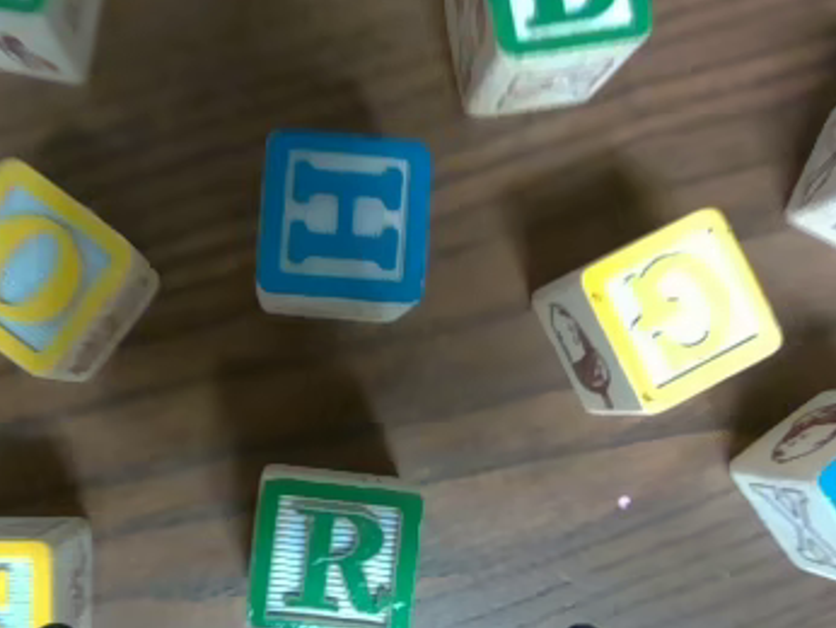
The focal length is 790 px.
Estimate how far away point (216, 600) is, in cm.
17.1
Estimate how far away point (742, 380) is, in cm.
17.6
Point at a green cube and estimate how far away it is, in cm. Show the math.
Pixel: (339, 518)
Opposite edges: (255, 546), (416, 562)
Size in pixels = sqrt((416 - 255)^2 + (562 - 546)^2) = 162 px
True size ≈ 2.9 cm
Distance from the camera = focal length * true size / size in pixels = 790 * 2.9 / 162 = 14.1 cm
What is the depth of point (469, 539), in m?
0.173
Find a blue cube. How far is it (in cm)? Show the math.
Pixel: (349, 184)
Opposite edges: (263, 220), (427, 233)
Size in pixels = sqrt((427 - 263)^2 + (233 - 220)^2) = 165 px
True size ≈ 3.0 cm
Distance from the camera = focal length * true size / size in pixels = 790 * 3.0 / 165 = 14.4 cm
